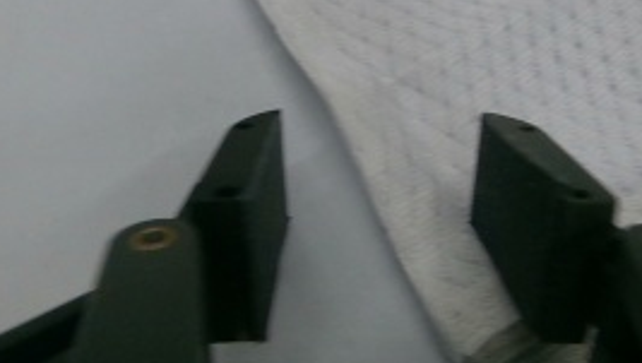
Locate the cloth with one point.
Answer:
(585, 13)

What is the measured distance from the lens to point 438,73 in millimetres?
125

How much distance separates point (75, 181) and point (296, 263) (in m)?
0.052

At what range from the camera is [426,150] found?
0.376ft

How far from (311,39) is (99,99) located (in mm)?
53

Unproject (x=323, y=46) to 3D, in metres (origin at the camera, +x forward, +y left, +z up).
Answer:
(0.130, -0.001, 0.034)

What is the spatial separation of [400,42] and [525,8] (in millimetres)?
35

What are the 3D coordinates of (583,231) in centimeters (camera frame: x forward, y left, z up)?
(7.1, -3.6, -0.7)

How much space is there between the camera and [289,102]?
12.3cm

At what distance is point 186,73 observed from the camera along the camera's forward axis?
0.418 feet

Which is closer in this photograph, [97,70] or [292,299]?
[292,299]

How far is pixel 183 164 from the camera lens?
0.117 m

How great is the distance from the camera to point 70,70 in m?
0.128

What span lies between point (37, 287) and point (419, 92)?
9.2cm

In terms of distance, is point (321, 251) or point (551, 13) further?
point (551, 13)

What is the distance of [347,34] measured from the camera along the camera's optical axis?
13.1cm

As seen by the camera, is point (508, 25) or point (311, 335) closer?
point (311, 335)

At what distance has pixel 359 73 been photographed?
0.415ft
